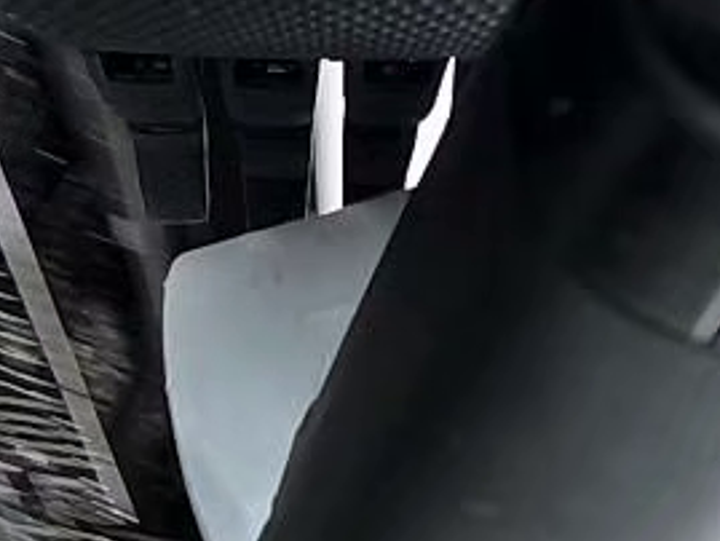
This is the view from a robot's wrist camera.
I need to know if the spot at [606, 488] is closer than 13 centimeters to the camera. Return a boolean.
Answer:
True
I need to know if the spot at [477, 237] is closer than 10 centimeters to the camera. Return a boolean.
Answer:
True
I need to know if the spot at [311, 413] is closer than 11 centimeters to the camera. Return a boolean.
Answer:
True
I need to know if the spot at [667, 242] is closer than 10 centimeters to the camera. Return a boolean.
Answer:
True
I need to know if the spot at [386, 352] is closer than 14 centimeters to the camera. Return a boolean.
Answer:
True
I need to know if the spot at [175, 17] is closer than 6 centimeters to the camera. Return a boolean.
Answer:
False
